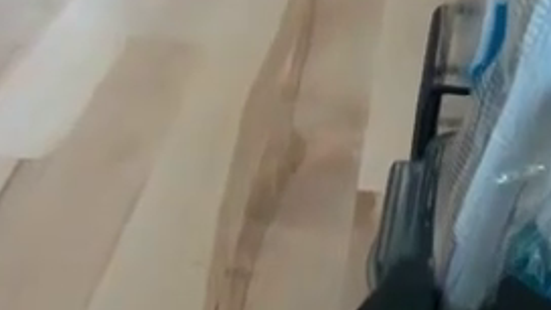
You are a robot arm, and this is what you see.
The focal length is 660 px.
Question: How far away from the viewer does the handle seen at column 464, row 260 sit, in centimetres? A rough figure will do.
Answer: 9

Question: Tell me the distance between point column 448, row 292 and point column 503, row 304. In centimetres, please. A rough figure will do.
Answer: 1

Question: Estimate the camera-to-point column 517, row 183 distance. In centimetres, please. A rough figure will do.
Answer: 8

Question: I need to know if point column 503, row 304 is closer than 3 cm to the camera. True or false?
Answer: false

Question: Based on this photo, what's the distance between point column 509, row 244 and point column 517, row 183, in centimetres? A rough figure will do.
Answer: 1

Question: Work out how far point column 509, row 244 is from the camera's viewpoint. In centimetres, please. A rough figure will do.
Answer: 9

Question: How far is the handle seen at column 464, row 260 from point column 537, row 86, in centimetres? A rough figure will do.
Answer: 3

